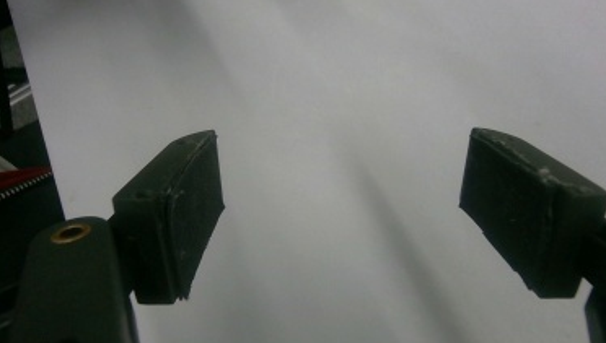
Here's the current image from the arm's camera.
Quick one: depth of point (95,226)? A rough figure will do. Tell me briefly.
The picture puts point (95,226) at a depth of 3 inches.
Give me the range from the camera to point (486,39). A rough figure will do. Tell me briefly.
Along the camera's viewing axis, point (486,39) is 7 inches out.
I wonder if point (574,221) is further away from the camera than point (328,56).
no
